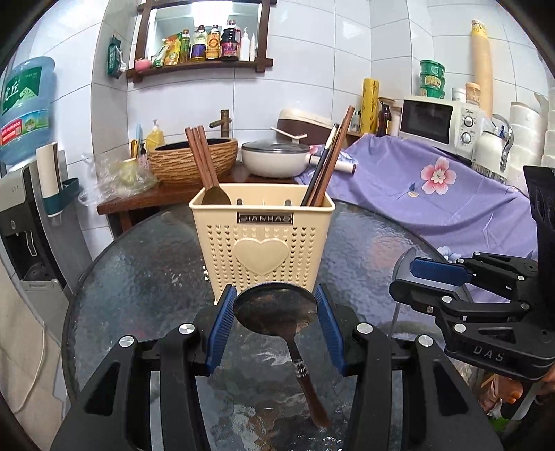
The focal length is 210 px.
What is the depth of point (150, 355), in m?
0.06
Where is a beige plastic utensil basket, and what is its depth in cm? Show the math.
Pixel: (261, 240)
Edges: (200, 243), (327, 232)
Size in pixels = sqrt((327 - 200)^2 + (243 - 232)^2) = 127 px
Physical size ≈ 13.1 cm
Depth = focal length * physical size / size in pixels = 210 * 13.1 / 127 = 21.7 cm
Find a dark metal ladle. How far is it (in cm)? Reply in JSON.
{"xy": [276, 309], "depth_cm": 11.1}
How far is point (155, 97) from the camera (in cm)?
80.8
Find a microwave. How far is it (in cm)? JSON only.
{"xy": [430, 122], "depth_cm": 69.2}
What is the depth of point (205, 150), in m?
0.23
